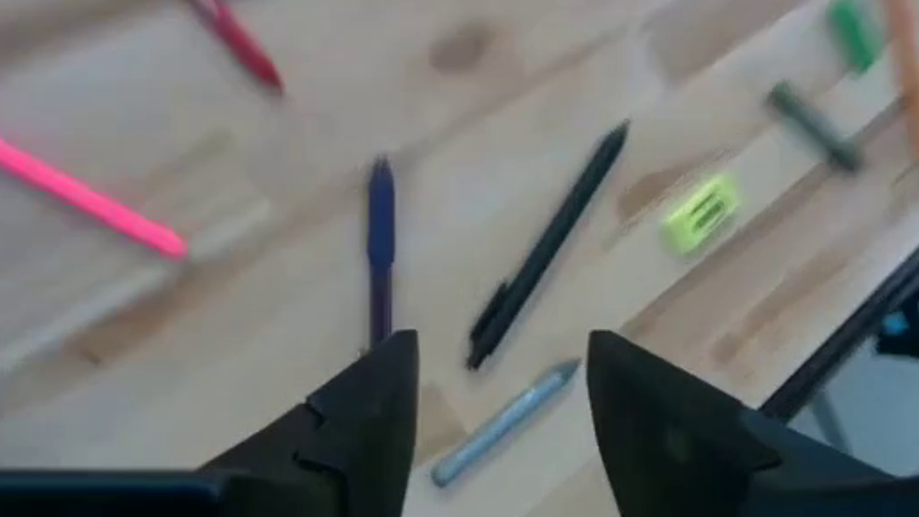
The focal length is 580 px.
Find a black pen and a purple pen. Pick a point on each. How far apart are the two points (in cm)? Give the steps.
Black pen: pixel (546, 246), depth ≈ 27.4 cm
Purple pen: pixel (381, 255), depth ≈ 24.6 cm
Offset in the image plane ≈ 7.5 cm
Depth offset = 27.4 − 24.6 = 2.8 cm
Total distance = √(offset in the image plane² + depth offset²) = √(7.5² + 2.8²) = 8.0 cm
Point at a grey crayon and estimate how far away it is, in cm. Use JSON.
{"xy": [500, 427], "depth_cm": 26.5}
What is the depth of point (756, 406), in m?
0.331
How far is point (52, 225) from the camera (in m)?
0.202
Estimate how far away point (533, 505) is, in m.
0.274
